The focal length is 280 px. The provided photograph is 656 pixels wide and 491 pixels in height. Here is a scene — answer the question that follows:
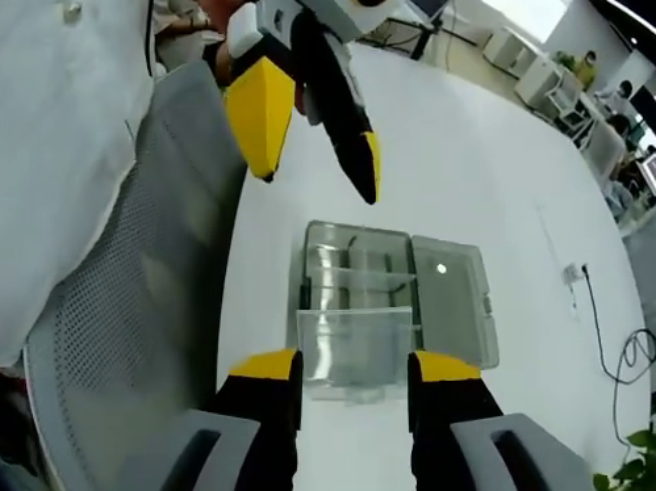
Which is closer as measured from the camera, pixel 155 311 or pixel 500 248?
pixel 155 311

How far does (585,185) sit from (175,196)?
113.3 cm

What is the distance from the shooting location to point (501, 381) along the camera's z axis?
0.29 m

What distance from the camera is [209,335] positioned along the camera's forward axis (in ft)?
0.88

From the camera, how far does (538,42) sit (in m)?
2.97

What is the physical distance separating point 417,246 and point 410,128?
0.939ft

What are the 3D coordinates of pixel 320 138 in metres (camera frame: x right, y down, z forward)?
(-0.015, -0.168, 0.414)

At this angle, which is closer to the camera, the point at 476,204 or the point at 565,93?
the point at 476,204

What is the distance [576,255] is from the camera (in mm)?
451

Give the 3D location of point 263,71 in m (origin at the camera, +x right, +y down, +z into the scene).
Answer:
(-0.024, -0.061, 0.083)

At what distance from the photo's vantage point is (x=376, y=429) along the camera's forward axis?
0.809 feet

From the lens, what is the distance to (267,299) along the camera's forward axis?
29.0 centimetres

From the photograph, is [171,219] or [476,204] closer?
[171,219]

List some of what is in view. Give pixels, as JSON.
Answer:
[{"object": "clear divider", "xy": [355, 341]}, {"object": "box", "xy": [316, 256]}]

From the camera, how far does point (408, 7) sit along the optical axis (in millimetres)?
665

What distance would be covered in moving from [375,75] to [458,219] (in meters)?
0.40

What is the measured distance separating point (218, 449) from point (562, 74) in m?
4.13

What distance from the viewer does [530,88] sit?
2.53m
